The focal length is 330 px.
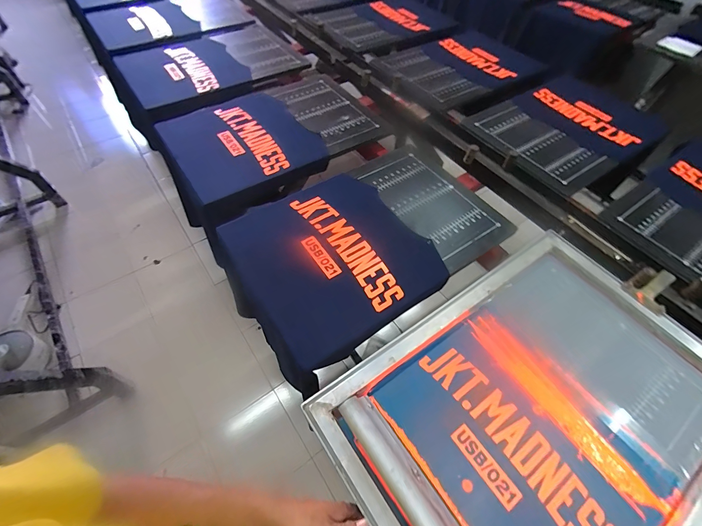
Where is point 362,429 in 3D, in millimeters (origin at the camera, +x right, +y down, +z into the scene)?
(15, 214, 418)

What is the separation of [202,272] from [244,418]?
711 mm

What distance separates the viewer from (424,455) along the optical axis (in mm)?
508

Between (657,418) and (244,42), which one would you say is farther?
(244,42)

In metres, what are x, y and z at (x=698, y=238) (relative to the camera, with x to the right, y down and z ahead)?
(0.819, -0.058, 0.766)

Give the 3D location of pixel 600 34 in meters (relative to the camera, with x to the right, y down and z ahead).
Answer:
(1.055, -0.965, 1.373)

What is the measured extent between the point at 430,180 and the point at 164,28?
4.075ft

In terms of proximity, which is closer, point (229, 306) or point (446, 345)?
point (446, 345)

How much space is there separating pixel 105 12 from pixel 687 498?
2.13 m

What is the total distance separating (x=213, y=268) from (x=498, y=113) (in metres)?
1.38

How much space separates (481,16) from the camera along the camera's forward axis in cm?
174.0

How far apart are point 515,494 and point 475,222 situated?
21.10 inches

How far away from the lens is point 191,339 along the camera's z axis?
54.10 inches

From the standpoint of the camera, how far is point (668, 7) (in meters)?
1.54

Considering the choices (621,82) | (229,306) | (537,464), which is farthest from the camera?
(621,82)

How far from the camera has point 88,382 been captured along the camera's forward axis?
1036 millimetres

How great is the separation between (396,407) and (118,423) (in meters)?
1.19

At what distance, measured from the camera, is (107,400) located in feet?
3.99

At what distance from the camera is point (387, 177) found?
862 millimetres

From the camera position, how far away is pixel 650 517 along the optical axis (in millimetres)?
468

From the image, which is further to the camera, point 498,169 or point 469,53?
point 469,53

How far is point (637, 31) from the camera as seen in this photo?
150.8 centimetres

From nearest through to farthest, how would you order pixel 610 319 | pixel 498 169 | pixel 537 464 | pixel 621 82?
pixel 537 464 < pixel 610 319 < pixel 498 169 < pixel 621 82
